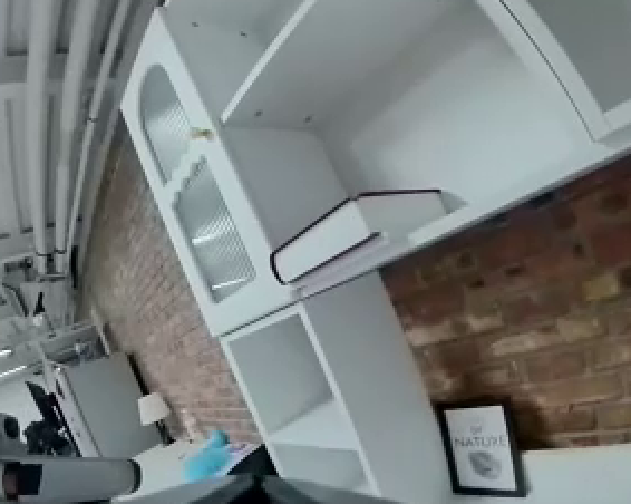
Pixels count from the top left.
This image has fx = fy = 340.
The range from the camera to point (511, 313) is 0.6 m.
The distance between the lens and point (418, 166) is 0.6 m.
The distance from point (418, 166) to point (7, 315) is 4.5 m.
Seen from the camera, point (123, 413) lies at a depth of 2.0 m.
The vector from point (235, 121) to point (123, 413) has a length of 2.4 m.
